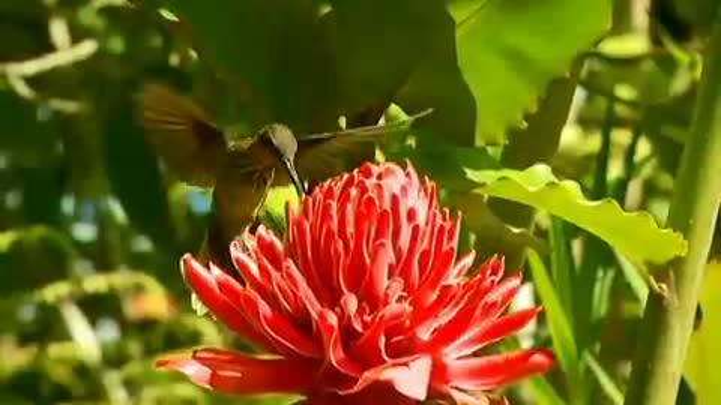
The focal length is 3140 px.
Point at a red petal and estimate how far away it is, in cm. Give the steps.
Position in the image: (244, 372)
Edges: (156, 363), (314, 378)
Span in pixels = √((314 - 156)² + (378 - 363)²) = 159 px
True span ≈ 5.5 cm
Depth = focal length · true span / span in pixels = 3140 · 5.5 / 159 = 108.6 cm
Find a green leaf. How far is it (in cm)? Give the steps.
Position in the image: (583, 212)
Edges: (466, 170), (684, 254)
Span in pixels = √((684 - 466)² + (254 - 170)²) = 234 px
True span ≈ 9.3 cm
Depth = focal length · true span / span in pixels = 3140 · 9.3 / 234 = 124.8 cm
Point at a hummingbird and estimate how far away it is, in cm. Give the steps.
Position in the image: (241, 161)
Edges: (156, 152), (427, 113)
Span in pixels = √((427 - 156)² + (152 - 113)²) = 274 px
True span ≈ 10.9 cm
Depth = focal length · true span / span in pixels = 3140 · 10.9 / 274 = 124.9 cm
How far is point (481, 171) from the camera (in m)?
1.265
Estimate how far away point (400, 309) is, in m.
1.075
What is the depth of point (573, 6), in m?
1.310
